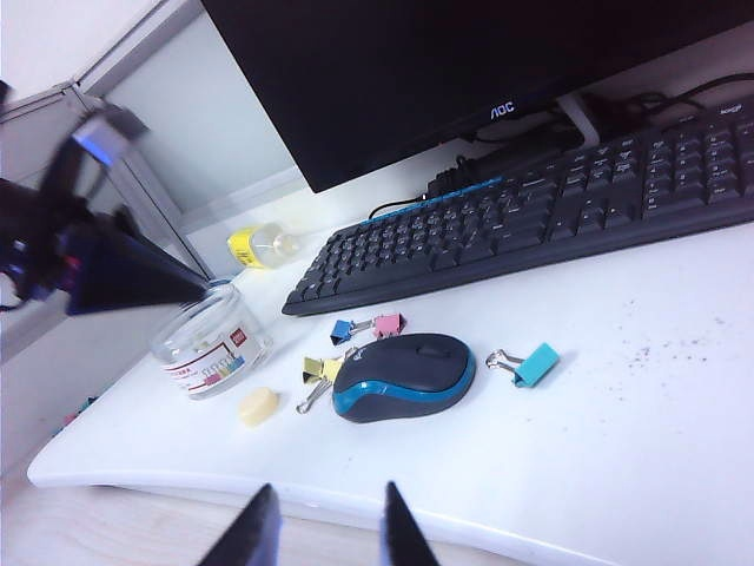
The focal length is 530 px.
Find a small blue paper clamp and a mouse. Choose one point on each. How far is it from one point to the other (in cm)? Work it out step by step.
Small blue paper clamp: at (533, 368), depth ~ 29.5 cm
Mouse: at (404, 376), depth ~ 32.0 cm
Offset in the image plane ~ 7.0 cm
Depth offset = 32.0 - 29.5 = 2.5 cm
Total distance = sqrt(offset in the image plane**2 + depth offset**2) = sqrt(7.0**2 + 2.5**2) = 7.4 cm
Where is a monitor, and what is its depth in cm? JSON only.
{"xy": [362, 85], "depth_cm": 54.5}
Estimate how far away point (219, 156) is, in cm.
87.7
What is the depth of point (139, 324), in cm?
95.0
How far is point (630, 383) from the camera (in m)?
0.266
